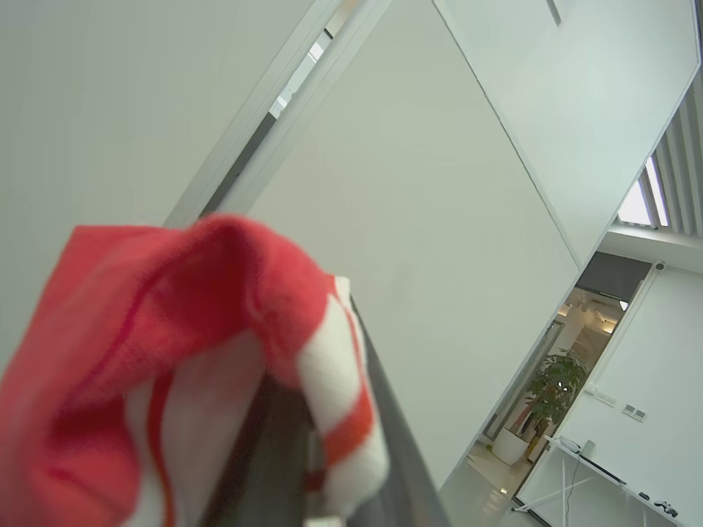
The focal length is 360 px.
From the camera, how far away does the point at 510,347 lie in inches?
41.53

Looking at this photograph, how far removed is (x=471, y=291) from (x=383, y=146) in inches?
17.21

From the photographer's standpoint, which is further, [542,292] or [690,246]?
[690,246]

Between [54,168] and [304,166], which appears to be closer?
[54,168]

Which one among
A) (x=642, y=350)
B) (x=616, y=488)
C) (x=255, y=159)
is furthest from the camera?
(x=642, y=350)

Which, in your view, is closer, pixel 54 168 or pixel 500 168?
pixel 54 168

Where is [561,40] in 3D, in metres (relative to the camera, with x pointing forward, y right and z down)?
(0.801, 0.452, -0.482)

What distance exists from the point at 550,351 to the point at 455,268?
4.13 m

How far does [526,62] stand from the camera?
0.75 m

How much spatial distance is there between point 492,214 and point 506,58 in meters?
0.31

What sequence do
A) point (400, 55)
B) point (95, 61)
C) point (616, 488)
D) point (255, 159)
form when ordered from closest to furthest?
point (95, 61) → point (255, 159) → point (400, 55) → point (616, 488)

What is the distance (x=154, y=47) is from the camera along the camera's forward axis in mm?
376

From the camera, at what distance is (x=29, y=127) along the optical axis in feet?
1.08

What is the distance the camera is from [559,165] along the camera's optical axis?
93.2cm

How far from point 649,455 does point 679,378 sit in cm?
58.9

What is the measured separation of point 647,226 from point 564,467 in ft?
6.66

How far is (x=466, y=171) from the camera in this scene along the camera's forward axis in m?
0.74

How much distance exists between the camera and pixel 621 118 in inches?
41.81

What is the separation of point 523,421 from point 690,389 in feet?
6.21

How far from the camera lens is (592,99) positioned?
0.94m

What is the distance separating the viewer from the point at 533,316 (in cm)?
108.4

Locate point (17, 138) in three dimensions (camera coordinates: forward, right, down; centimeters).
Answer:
(32.7, -34.6, -13.0)

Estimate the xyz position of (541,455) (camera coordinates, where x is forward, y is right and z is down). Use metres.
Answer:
(3.067, 1.550, 1.576)
